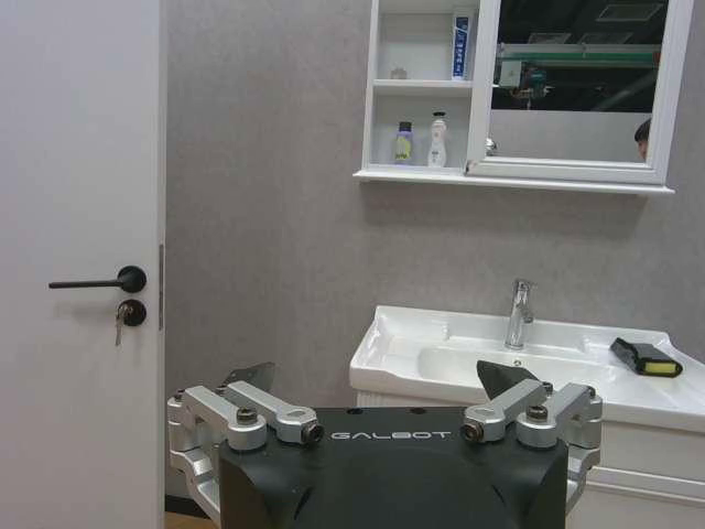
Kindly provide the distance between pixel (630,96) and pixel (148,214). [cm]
109.9 centimeters
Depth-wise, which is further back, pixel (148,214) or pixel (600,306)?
pixel (600,306)
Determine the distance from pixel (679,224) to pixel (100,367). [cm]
138.7 centimeters
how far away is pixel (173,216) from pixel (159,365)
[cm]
61.1 centimeters
